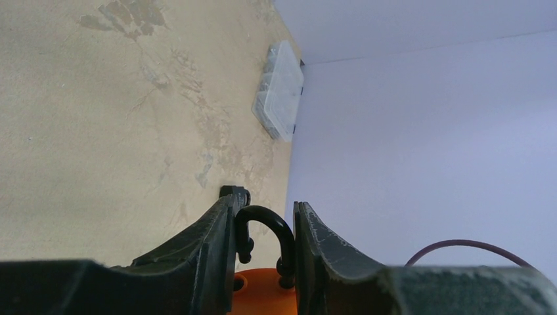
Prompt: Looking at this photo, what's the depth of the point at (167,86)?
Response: around 381 millimetres

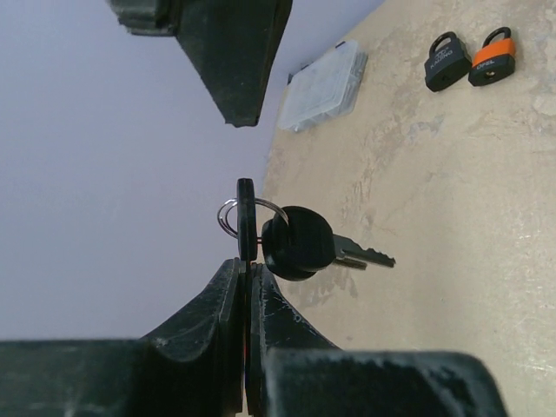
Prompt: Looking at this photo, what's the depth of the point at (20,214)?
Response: around 601 millimetres

